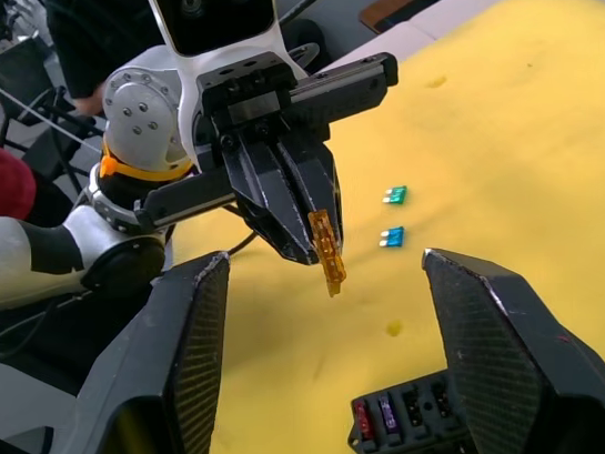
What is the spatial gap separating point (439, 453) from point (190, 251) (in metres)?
0.326

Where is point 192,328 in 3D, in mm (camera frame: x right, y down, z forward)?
(-17, 16, 66)

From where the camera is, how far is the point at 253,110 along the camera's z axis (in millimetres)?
167

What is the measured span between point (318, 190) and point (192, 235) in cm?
37.4

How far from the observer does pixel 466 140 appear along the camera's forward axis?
0.389m

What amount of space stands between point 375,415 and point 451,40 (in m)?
0.432

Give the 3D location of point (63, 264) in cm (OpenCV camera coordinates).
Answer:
(-18.0, 2.9, 31.6)

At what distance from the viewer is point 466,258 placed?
0.091 m

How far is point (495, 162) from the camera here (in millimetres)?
359

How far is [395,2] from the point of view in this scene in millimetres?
1091

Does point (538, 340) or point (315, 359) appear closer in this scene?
point (538, 340)

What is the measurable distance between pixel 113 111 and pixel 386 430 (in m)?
0.243

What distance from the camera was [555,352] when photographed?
0.202 feet

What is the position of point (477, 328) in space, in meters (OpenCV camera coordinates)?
(0.031, 0.018, 0.076)

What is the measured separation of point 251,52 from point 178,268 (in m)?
0.118

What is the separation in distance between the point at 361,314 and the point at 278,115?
0.660ft

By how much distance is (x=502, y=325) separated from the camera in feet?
0.220

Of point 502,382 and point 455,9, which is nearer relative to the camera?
point 502,382

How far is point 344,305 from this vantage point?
341mm

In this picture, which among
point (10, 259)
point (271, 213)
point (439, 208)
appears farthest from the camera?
point (439, 208)

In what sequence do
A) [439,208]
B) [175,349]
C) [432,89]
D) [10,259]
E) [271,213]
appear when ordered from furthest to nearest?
[432,89]
[439,208]
[10,259]
[271,213]
[175,349]

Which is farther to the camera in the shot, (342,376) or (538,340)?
(342,376)

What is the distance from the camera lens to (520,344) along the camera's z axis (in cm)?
6.3
